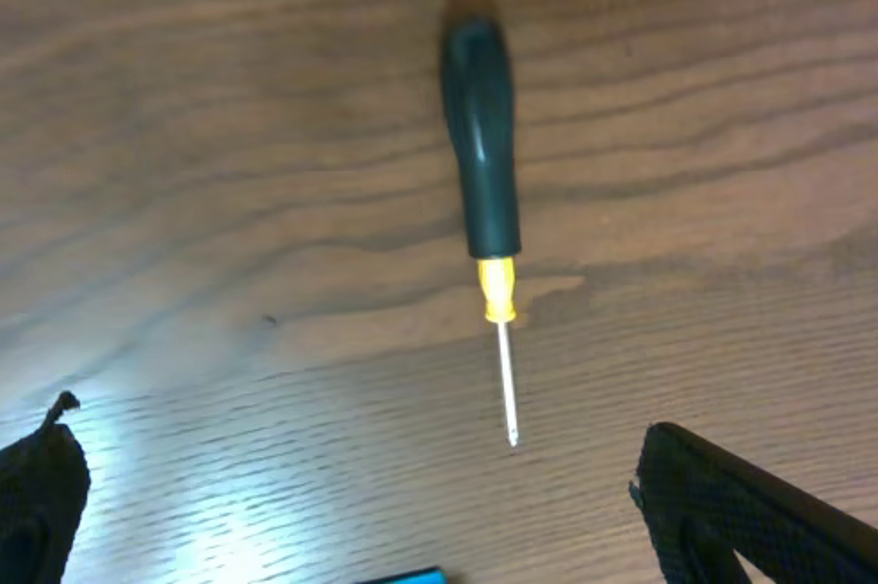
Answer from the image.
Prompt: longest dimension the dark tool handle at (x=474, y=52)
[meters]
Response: About 0.075 m, I think.

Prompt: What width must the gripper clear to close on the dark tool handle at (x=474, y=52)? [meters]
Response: About 0.018 m.

